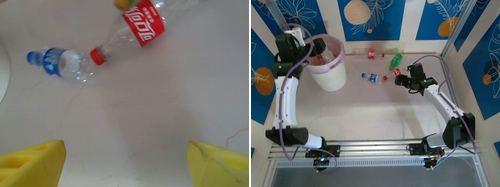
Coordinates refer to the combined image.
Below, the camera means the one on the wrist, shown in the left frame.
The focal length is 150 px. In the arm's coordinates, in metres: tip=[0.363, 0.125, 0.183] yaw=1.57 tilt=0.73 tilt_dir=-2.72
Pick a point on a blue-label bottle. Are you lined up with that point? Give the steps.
Blue-label bottle: at (62, 64)
Going straight down, the gripper lands at: (161, 132)
Gap right in the picture ≈ -0.161 m
Gap up in the picture ≈ 0.117 m
Picture right, in the arm's axes = (cos(yaw), sin(yaw)) = (cos(1.57), sin(1.57)) = (0.001, 1.000)
Picture up, in the arm's axes = (-sin(yaw), cos(yaw)) = (-1.000, 0.001)
Move = gap right × picture right + gap up × picture up = -0.161 × (0.001, 1.000) + 0.117 × (-1.000, 0.001) = (-0.117, -0.161) m
Target = tip + move = (0.363, 0.125) + (-0.117, -0.161) = (0.246, -0.036) m
Distance to move = √((-0.117)² + (-0.161)²) = 0.199 m
Lined up (within 0.02 m)? 0.199 ≥ 0.02, so no
